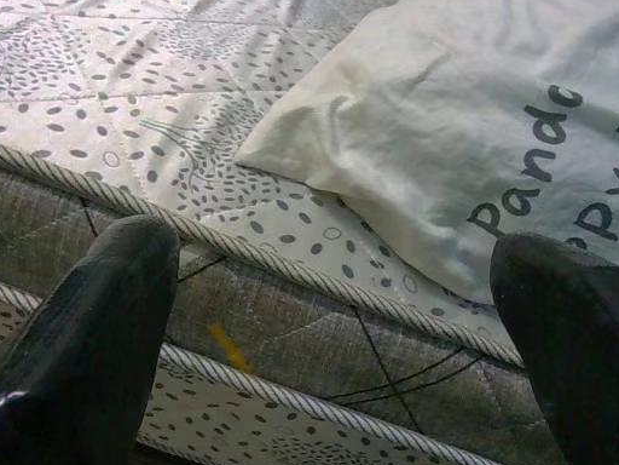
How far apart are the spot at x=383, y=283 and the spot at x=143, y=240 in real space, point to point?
Measured in 3D, the distance from the spot at x=383, y=283 to the spot at x=143, y=240 is 0.199 meters.
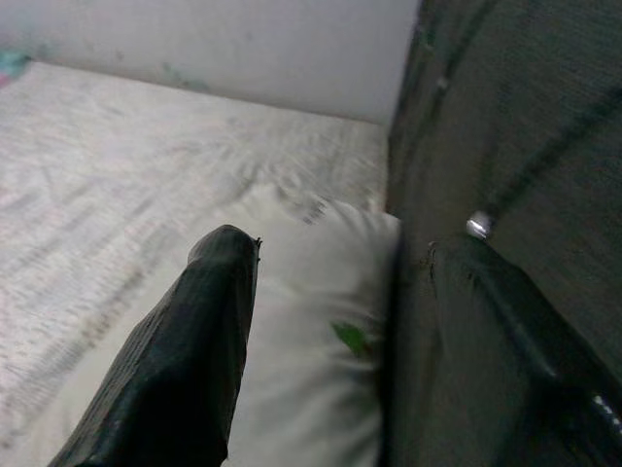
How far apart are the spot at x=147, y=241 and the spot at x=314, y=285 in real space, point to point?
Measured in 3D, the distance from the spot at x=147, y=241 to the spot at x=314, y=285 is 0.411 meters.
